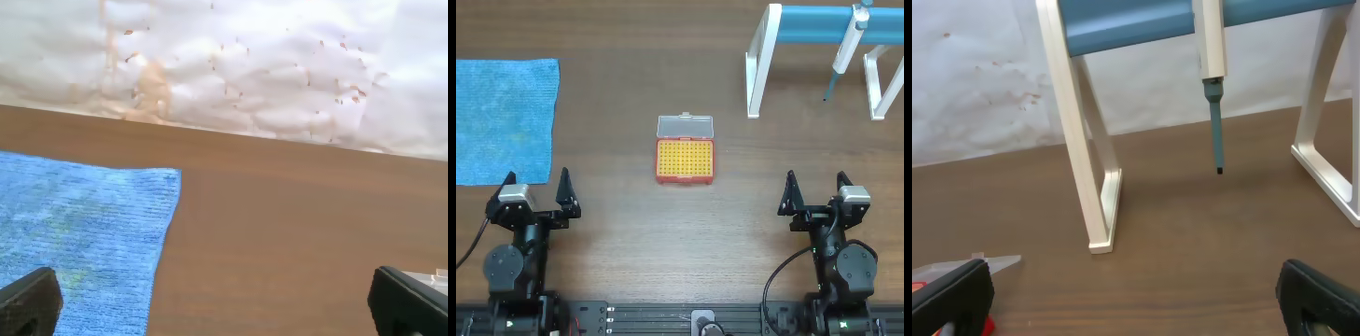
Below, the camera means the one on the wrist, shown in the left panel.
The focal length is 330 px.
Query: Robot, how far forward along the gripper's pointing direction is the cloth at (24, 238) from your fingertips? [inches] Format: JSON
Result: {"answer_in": 7.0}
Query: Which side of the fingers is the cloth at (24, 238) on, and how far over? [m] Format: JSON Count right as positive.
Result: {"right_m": -0.199}
